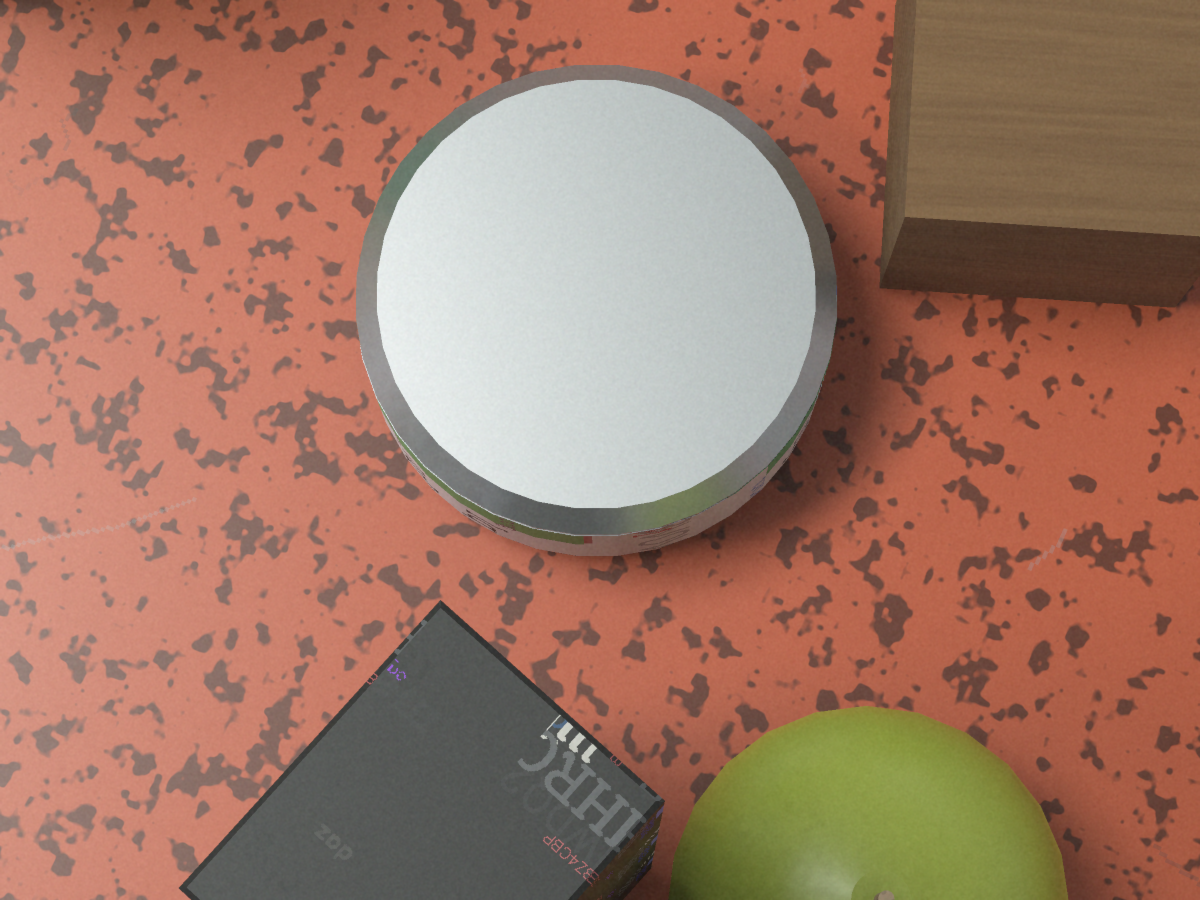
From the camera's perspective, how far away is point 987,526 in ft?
1.959

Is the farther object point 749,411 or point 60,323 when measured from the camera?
point 60,323

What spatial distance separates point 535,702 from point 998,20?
0.661 feet

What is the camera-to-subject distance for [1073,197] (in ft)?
1.809

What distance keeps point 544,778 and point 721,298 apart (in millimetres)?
183

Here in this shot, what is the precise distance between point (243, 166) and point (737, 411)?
0.111 m

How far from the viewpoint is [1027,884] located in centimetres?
53.3

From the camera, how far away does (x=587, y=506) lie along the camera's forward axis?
56.3cm

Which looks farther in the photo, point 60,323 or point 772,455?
point 60,323

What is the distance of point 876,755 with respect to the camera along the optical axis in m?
0.536

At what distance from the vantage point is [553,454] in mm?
564

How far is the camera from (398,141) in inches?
24.03

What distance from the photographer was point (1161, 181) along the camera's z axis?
552 millimetres

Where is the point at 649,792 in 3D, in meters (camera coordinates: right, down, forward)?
(0.006, 0.042, 0.401)

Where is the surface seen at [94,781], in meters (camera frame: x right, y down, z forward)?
(-0.092, 0.060, 0.590)

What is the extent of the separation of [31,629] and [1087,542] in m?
0.194

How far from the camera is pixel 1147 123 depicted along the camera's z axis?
0.553 metres

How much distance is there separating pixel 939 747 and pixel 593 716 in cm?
7.7

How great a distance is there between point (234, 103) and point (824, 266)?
12.0 centimetres

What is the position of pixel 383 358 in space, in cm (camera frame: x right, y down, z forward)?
(-3.8, -1.6, 56.8)

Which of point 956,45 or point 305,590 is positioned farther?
point 305,590
